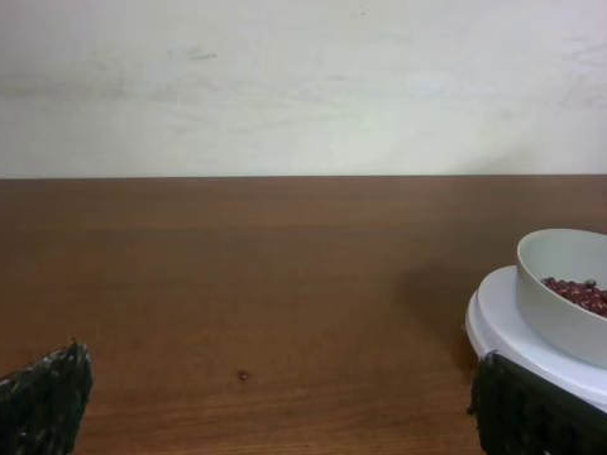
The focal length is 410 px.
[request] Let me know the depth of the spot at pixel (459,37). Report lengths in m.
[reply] around 0.564 meters
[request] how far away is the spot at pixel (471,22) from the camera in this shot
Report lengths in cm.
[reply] around 55.5 centimeters
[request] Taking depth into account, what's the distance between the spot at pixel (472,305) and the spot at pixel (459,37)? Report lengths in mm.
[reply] around 397 millimeters
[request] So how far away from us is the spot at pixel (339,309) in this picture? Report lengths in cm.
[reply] around 37.1 centimeters
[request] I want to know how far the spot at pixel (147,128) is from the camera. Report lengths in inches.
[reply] around 22.4 inches
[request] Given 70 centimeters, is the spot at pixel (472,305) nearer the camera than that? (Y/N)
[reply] Y
